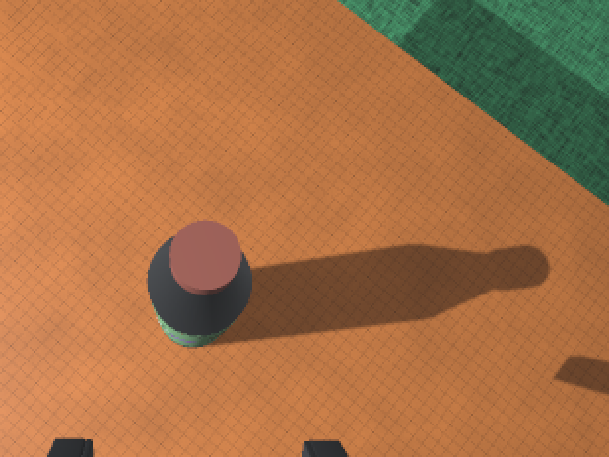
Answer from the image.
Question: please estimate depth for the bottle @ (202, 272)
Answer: 192 millimetres or so.

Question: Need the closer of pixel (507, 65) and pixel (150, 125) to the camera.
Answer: Pixel (150, 125), by the look of it.

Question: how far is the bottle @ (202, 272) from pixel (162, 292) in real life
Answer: That's roughly 43 millimetres.

